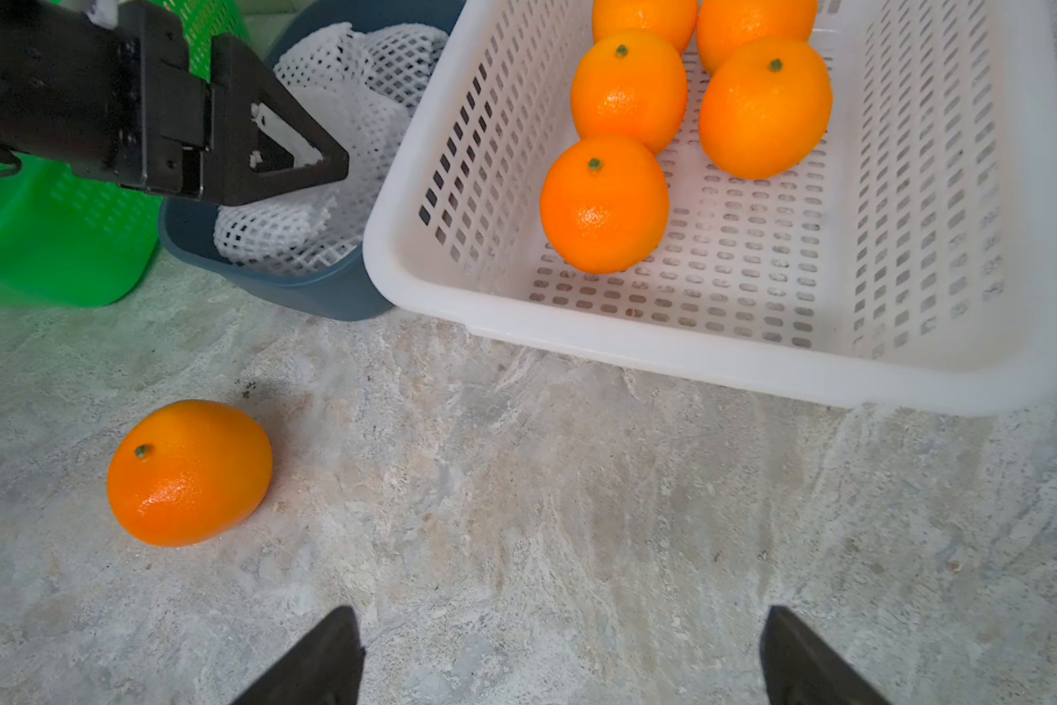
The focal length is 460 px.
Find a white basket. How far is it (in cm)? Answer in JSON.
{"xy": [881, 277], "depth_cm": 24.0}
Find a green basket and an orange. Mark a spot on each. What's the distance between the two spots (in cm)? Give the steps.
Green basket: at (44, 237), depth ≈ 29.5 cm
Orange: at (189, 476), depth ≈ 23.9 cm
Gap across the image ≈ 19.2 cm
Depth gap = 29.5 − 23.9 = 5.6 cm
Total distance = √(gap across the image² + depth gap²) = √(19.2² + 5.6²) = 20.0 cm
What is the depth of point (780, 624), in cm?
8.7
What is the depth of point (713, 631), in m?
0.221
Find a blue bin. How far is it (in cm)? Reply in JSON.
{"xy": [337, 294], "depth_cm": 27.7}
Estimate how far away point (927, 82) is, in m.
0.240
